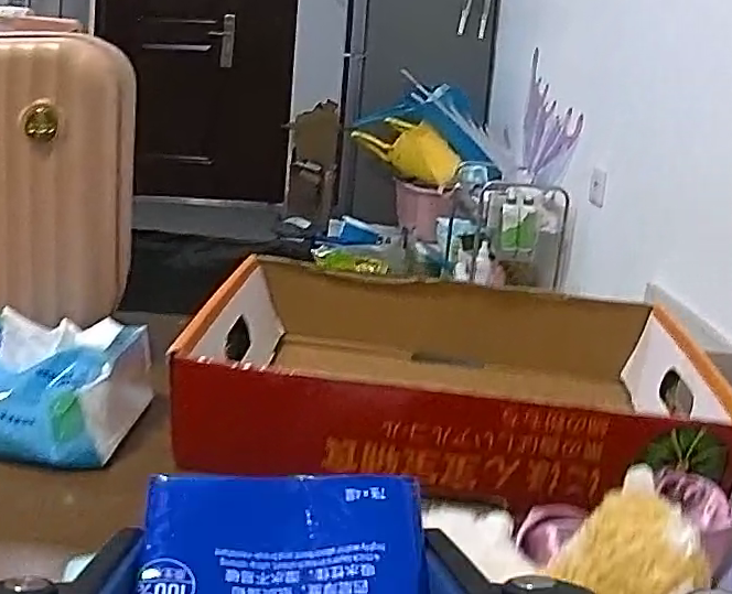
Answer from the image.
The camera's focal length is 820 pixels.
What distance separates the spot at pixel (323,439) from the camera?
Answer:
45 centimetres
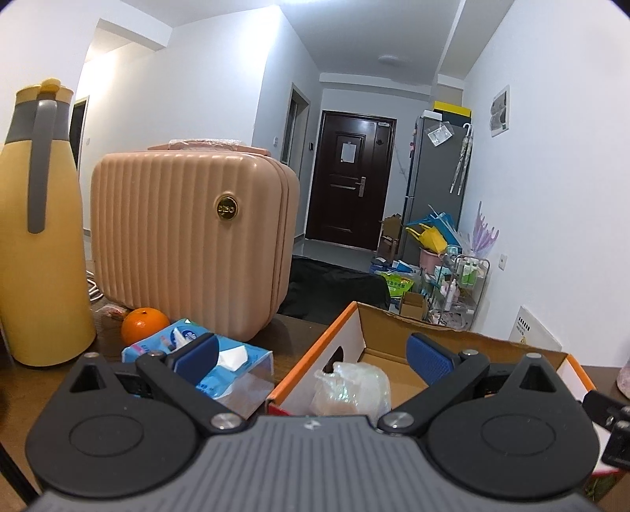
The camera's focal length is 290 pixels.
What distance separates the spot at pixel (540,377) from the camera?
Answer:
7 centimetres
